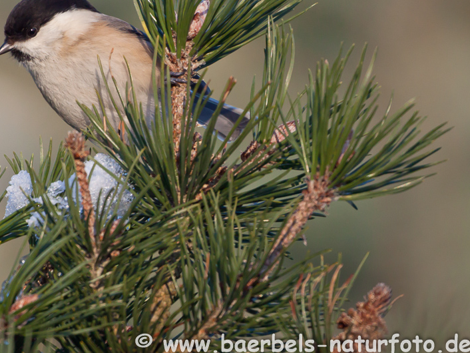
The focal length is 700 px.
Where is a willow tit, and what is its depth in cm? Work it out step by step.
Pixel: (78, 54)
Edge pixels: (6, 20), (239, 132)
Apparent size = sqrt((239 - 6)**2 + (132 - 20)**2) = 259 px
Physical size ~ 10.1 cm
Depth = focal length * physical size / apparent size = 700 * 10.1 / 259 = 27.3 cm
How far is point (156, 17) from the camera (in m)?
0.170
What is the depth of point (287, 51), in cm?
15.5
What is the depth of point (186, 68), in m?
0.167
